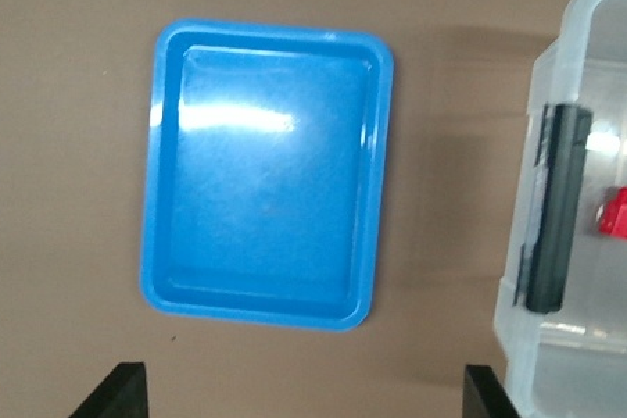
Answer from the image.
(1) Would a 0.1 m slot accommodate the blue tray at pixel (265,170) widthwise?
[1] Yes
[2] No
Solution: 2
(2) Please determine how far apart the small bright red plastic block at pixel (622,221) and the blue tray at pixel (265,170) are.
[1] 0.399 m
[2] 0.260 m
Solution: 1
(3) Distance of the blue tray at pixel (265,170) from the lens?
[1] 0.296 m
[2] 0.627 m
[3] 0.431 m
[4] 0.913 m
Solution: 2
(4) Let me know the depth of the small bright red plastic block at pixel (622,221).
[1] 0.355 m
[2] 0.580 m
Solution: 2
